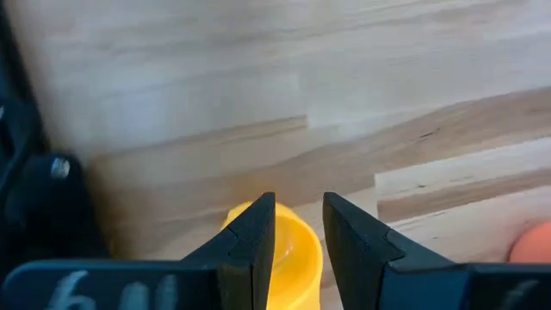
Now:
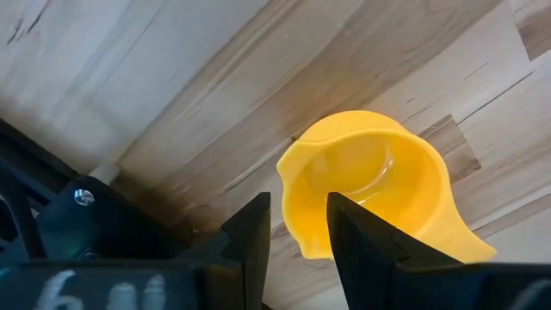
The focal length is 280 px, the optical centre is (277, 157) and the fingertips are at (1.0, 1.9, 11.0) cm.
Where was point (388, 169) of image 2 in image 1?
[289, 252]
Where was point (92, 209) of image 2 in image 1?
[56, 183]
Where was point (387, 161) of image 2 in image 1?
[289, 245]
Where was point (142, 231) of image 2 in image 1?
[79, 221]
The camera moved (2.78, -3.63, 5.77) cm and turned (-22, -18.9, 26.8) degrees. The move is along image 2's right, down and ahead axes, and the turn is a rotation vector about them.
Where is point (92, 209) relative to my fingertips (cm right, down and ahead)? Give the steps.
Match in image 1: (56, 183)
Lens distortion: small
Corrected for the turn = (56, 183) rotated by (22, 18.9, -26.8) degrees = (184, 143)
Shift in x = 184 - 92 = 92 px
Pixels from centre = 184 - 277 = -93 px
Depth = (focal length * move right - pixels from centre * move ahead) / shift = (280 * 2.78 - (-93) * 5.77) / 92 = (778.4 - (-536.61)) / 92 = 1315.01 / 92 = 14.3 cm
Right of the camera ≈ -9.6 cm
Down from the camera ≈ 2.7 cm
From the fingertips = (right, down, depth) - fingertips = (-9.6, 2.7, 14.3) - (1.0, 1.9, 11.0) = (-10.6, 0.8, 3.3) cm
Would the fingertips close on that exact spot? no
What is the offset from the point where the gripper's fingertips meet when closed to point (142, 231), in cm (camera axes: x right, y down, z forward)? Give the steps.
Match in image 1: (79, 221)
Lens distortion: small
Corrected for the turn = (79, 221) rotated by (22, 18.9, -26.8) degrees = (216, 162)
Shift in x = 216 - 142 = 74 px
Pixels from centre = 216 - 277 = -61 px
Depth = (focal length * move right - pixels from centre * move ahead) / shift = (280 * 2.78 - (-61) * 5.77) / 74 = (778.4 - (-351.97)) / 74 = 1130.37 / 74 = 15.3 cm
Right of the camera = (x - centre x) * depth / focal length = (142 - 277) * 15.3 / 280 = -7.4 cm
Down from the camera = (y - centre y) * depth / focal length = (231 - 157) * 15.3 / 280 = 4.0 cm
From the fingertips = (right, down, depth) - fingertips = (-7.4, 4.0, 15.3) - (1.0, 1.9, 11.0) = (-8.4, 2.1, 4.3) cm
Would the fingertips close on that exact spot? no
